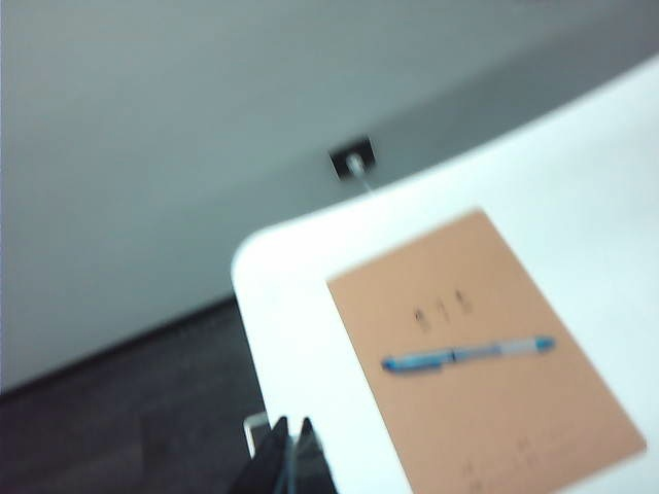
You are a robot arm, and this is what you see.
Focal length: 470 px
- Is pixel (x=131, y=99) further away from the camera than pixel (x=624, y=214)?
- yes
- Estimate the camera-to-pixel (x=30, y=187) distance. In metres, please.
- 0.793m
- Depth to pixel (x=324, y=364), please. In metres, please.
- 0.455m
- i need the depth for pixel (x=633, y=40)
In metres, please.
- 0.959m
